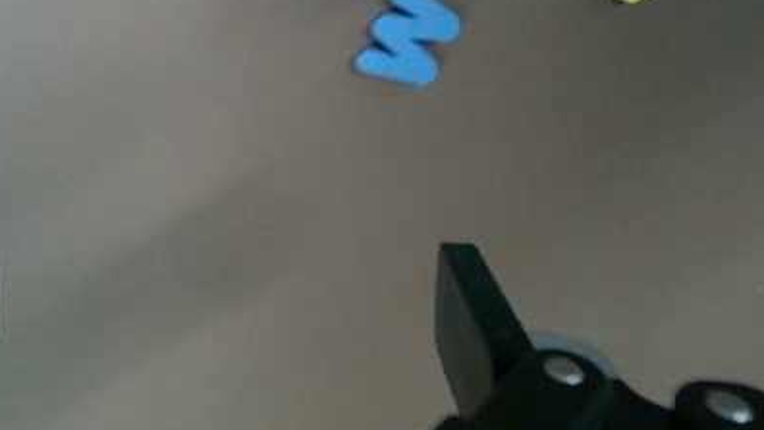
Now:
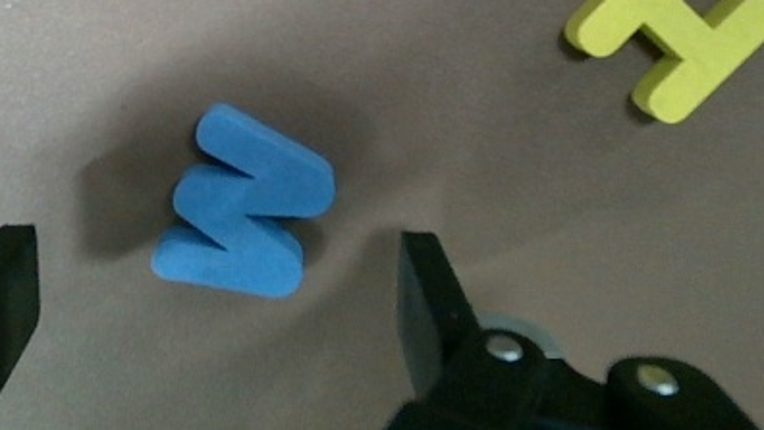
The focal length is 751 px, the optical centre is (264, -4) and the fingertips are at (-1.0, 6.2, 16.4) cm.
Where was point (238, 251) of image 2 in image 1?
[404, 59]
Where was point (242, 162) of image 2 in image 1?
[412, 10]
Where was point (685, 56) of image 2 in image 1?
out of view
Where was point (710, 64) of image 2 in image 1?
out of view
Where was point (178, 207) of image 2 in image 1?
[374, 33]
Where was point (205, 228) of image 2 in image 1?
[388, 45]
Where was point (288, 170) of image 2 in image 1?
[436, 16]
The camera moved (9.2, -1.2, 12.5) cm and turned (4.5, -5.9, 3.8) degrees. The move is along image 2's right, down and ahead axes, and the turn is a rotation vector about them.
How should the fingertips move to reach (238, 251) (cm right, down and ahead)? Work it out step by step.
Same point in image 1: (404, 59)
Lens distortion: small
Corrected for the turn = (404, 59) rotated by (-4.5, 5.9, -3.8) degrees = (494, 109)
Shift in x = 494 − 238 = 256 px
Pixels from centre = 494 − 264 = 230 px
Depth = (focal length × move right − pixels from centre × move ahead) / shift = (751 × 9.2 − 230 × 12.5) / 256 = (6909.2 − 2875) / 256 = 4034.2 / 256 = 15.8 cm
Right of the camera = (x − centre x) × depth / focal length = (238 − 264) × 15.8 / 751 = -0.5 cm
Down from the camera = (y − centre y) × depth / focal length = (251 − (-4)) × 15.8 / 751 = 5.4 cm
From the fingertips = (right, down, depth) − fingertips = (-0.5, 5.4, 15.8) − (-1.0, 6.2, 16.4) = (0.5, -0.8, -0.6) cm
Between the fingers? yes
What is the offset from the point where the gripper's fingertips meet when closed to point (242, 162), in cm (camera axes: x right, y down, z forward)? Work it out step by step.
Same point in image 1: (412, 10)
Lens distortion: small
Corrected for the turn = (412, 10) rotated by (-4.5, 5.9, -3.8) degrees = (498, 58)
Shift in x = 498 − 242 = 256 px
Pixels from centre = 498 − 264 = 234 px
Depth = (focal length × move right − pixels from centre × move ahead) / shift = (751 × 9.2 − 234 × 12.5) / 256 = (6909.2 − 2925) / 256 = 3984.2 / 256 = 15.6 cm
Right of the camera = (x − centre x) × depth / focal length = (242 − 264) × 15.6 / 751 = -0.5 cm
Down from the camera = (y − centre y) × depth / focal length = (162 − (-4)) × 15.6 / 751 = 3.4 cm
From the fingertips = (right, down, depth) − fingertips = (-0.5, 3.4, 15.6) − (-1.0, 6.2, 16.4) = (0.5, -2.8, -0.8) cm
Between the fingers? no
